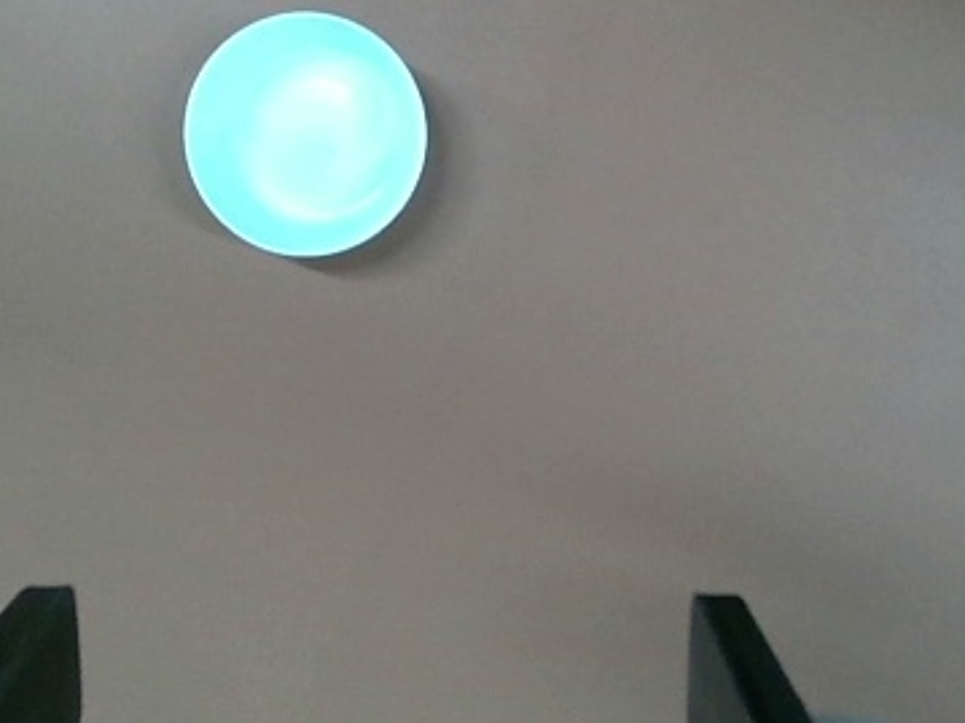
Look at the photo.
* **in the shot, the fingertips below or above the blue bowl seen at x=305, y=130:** below
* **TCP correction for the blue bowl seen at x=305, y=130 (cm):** 6.9 to the left / 7.1 up
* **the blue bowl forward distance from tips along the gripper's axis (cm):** 39.6
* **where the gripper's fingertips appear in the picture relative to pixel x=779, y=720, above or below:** above
